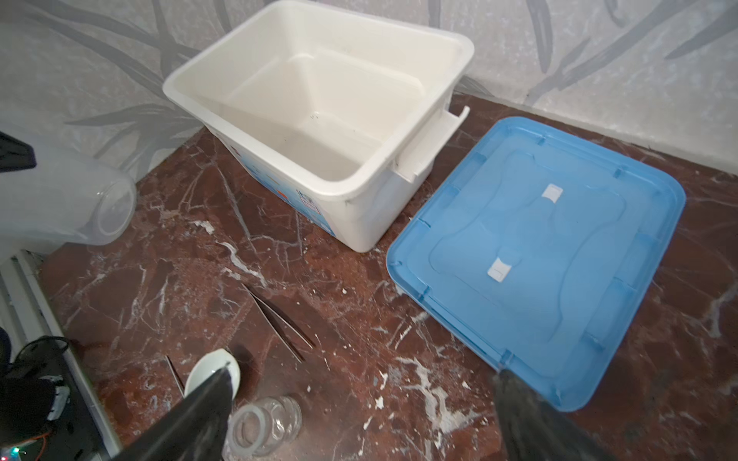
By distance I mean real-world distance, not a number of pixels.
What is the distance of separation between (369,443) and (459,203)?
300 millimetres

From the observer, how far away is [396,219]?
389mm

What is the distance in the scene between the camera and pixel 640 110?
39.0 centimetres

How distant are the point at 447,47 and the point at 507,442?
0.33 metres

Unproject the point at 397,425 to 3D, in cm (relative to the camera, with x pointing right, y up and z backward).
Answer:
(4.0, -19.2, -27.5)

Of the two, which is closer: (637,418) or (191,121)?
(637,418)

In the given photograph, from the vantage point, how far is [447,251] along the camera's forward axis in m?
0.35

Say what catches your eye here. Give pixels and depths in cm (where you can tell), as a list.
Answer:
- clear beaker [67, 204]
- white bin [361, 217]: 27.9 cm

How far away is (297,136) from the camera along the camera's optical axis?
502mm

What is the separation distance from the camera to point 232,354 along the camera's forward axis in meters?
0.34

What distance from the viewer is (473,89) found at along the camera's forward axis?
1.691ft

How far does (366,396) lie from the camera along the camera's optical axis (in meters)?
0.29

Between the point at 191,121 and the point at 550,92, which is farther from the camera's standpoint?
the point at 191,121

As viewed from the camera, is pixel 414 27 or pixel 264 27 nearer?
pixel 414 27

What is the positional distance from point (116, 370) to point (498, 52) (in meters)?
0.74

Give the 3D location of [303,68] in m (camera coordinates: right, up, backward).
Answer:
(-0.097, 0.269, -0.454)

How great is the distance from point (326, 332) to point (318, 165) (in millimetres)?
264

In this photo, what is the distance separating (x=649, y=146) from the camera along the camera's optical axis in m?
0.40
